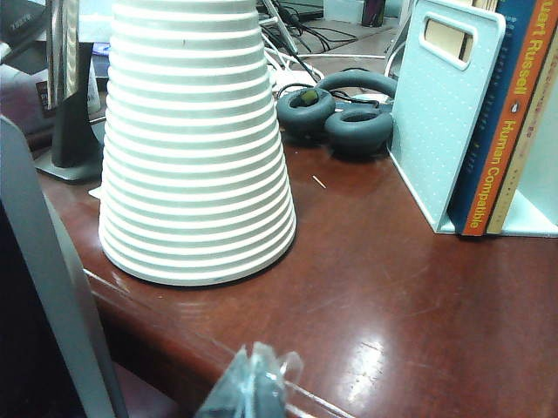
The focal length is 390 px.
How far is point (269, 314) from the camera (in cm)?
27.7
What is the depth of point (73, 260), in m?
0.202
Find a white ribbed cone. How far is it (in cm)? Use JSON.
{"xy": [196, 140], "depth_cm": 26.4}
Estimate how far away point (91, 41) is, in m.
0.287
